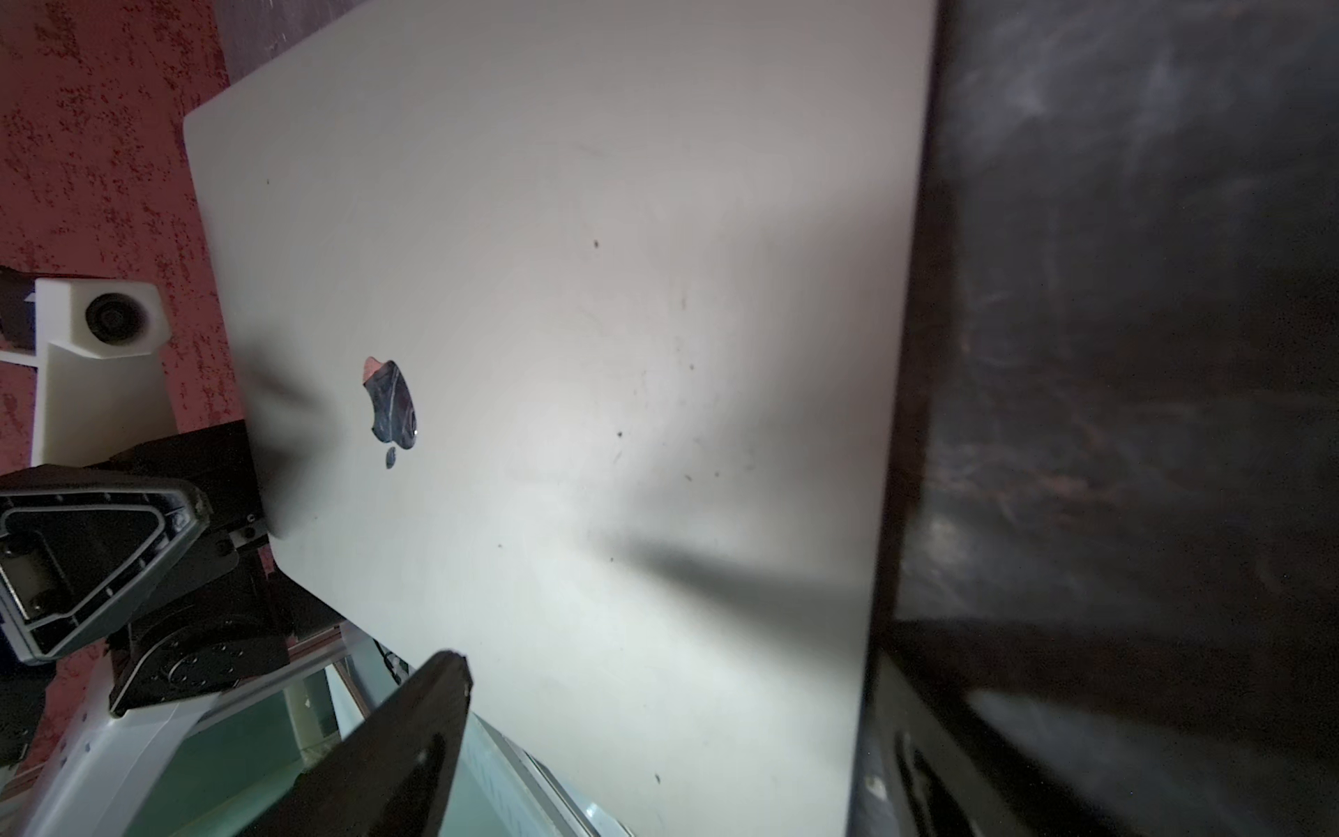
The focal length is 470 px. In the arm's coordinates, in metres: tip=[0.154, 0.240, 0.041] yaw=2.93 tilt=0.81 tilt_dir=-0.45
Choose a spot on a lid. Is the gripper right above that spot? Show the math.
Lid: pixel (617, 326)
Where the gripper would land: (722, 628)
Gap right in the image ≈ -0.024 m
Gap up in the image ≈ 0.063 m
Image right, in the arm's axes = (cos(yaw), sin(yaw)) = (cos(2.93), sin(2.93)) = (-0.978, 0.210)
Image up, in the arm's axes = (-sin(yaw), cos(yaw)) = (-0.210, -0.978)
Move = gap right × image right + gap up × image up = -0.024 × (-0.978, 0.210) + 0.063 × (-0.210, -0.978) = (0.010, -0.067) m
New position = tip + move = (0.154, 0.240) + (0.010, -0.067) = (0.164, 0.173) m
Length of the move = √(0.010² + (-0.067)²) = 0.068 m
Lined up (within 0.02 m)? 0.068 ≥ 0.02, so no
